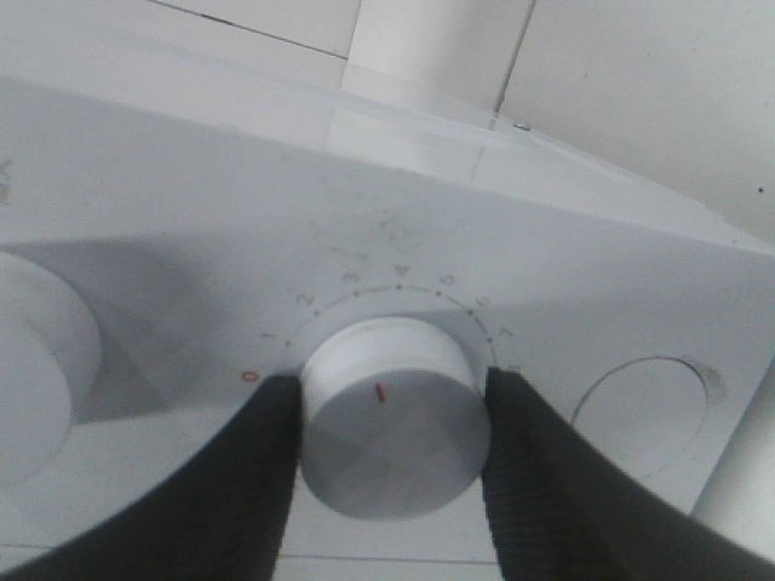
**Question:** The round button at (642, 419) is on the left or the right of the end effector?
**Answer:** right

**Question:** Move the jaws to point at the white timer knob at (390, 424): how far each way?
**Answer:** right 0mm and up 8mm

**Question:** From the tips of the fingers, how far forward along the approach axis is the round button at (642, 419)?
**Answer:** roughly 19mm

